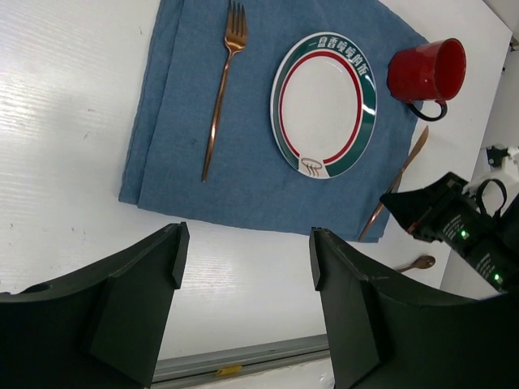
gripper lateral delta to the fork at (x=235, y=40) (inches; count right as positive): -1.0
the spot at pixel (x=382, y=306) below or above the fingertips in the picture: below
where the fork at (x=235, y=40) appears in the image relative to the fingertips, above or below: above
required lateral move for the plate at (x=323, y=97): right
